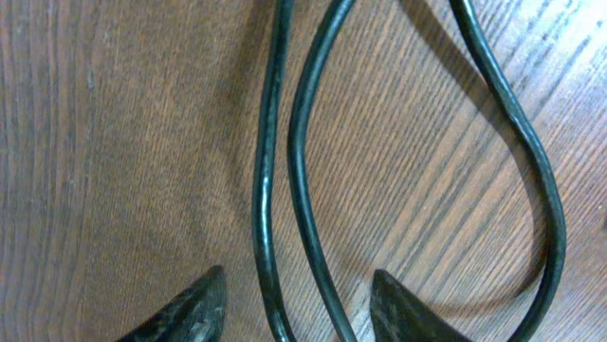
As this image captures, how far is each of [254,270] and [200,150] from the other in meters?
0.063

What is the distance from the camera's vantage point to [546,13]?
0.341 feet

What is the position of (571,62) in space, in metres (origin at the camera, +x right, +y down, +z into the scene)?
(0.096, -0.038, 0.109)

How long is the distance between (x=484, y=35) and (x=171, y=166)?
0.132 m

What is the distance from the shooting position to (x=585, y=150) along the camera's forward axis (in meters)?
0.119

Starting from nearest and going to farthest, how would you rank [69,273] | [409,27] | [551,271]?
[409,27], [551,271], [69,273]

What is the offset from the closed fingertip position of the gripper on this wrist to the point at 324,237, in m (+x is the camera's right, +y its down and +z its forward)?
(0.011, -0.004, 0.046)

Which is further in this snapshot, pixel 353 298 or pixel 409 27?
pixel 353 298

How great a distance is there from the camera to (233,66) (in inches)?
4.64

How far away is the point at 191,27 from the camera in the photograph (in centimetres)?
11.4

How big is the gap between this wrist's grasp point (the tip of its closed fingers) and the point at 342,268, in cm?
5.6

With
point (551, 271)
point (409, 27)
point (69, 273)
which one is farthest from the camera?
point (69, 273)

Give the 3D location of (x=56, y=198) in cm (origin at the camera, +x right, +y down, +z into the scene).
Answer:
(-11.5, 1.3, 14.4)

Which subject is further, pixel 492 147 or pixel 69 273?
pixel 69 273

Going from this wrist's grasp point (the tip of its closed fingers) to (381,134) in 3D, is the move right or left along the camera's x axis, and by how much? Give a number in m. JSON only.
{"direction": "right", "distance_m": 0.032}

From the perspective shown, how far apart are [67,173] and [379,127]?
14.0cm

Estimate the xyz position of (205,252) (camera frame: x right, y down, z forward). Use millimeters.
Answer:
(-46, 40, 148)

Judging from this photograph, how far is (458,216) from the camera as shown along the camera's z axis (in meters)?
0.132

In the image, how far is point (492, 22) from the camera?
106 millimetres

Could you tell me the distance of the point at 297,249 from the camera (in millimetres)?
144

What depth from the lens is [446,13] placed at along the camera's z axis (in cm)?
10.7

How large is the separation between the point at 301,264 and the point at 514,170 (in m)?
0.100

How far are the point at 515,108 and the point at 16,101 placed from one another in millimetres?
201

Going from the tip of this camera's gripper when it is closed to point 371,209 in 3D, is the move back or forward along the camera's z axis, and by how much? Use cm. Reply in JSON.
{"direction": "forward", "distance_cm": 3.9}

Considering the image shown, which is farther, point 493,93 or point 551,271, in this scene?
point 551,271

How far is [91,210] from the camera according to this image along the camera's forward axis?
14.5cm

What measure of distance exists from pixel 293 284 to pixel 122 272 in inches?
3.45
